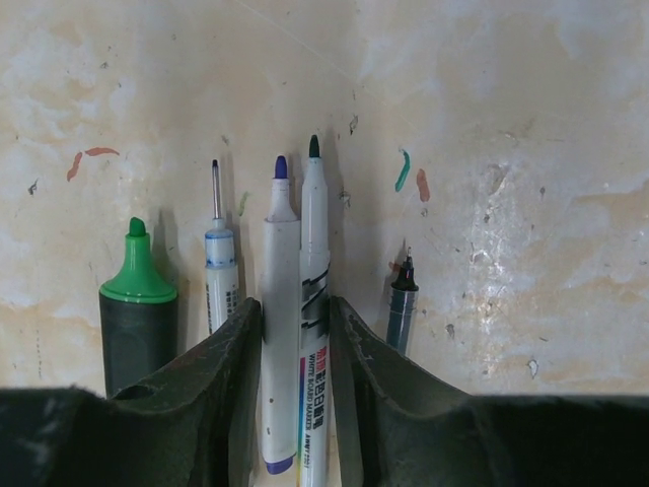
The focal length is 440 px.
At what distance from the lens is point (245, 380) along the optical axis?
9.5 centimetres

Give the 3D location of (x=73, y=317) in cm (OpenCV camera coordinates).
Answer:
(-9.7, 2.9, 16.5)

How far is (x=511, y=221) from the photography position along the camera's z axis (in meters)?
0.139

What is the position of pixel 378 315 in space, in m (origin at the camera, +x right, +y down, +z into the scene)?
(0.018, 0.024, 0.150)

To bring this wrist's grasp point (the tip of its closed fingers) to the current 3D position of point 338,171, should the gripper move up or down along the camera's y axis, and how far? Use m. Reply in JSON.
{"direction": "up", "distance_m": 0.045}

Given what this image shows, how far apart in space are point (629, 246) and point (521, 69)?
0.063 metres

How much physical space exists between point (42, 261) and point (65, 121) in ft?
0.177

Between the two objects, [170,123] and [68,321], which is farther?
[68,321]

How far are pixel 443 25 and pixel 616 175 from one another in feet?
0.223

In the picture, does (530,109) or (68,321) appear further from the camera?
(68,321)

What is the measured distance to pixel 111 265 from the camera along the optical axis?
0.521 ft

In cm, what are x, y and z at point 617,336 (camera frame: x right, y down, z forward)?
(9.4, 3.0, 14.3)

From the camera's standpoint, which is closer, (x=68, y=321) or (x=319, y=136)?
(x=319, y=136)

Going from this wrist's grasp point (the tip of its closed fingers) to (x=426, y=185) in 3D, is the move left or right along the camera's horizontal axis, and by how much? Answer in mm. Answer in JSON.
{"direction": "right", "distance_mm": 42}

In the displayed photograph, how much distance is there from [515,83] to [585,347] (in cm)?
8.7

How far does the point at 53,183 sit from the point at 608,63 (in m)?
0.184

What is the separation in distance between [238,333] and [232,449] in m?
0.032

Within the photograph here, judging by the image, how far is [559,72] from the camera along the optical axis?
0.425 feet

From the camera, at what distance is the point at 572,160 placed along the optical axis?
134 mm

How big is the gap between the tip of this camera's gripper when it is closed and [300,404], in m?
0.035

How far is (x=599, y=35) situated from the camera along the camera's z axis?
0.414 feet

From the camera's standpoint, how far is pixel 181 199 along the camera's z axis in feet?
0.494

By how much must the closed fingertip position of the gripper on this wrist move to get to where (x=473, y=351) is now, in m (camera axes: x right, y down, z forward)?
(0.060, 0.015, 0.001)

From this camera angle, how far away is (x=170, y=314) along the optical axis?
14.9 centimetres

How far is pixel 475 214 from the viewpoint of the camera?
14.0cm
